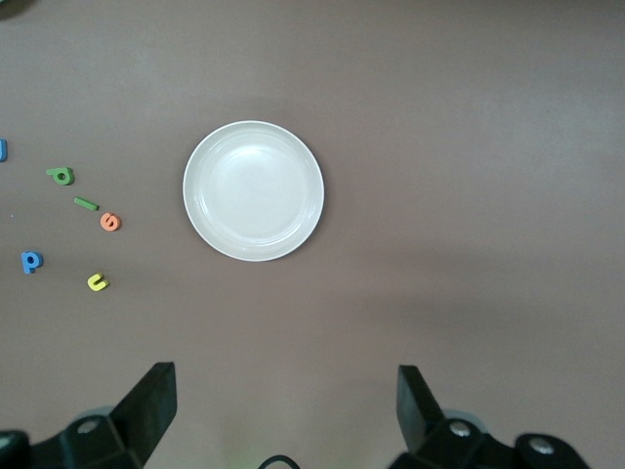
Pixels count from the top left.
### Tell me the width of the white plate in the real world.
About 20.1 cm.

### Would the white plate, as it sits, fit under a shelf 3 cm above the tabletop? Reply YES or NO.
YES

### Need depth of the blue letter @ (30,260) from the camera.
It's 58.0 cm away.

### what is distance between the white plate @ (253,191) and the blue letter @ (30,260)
roughly 36.7 cm

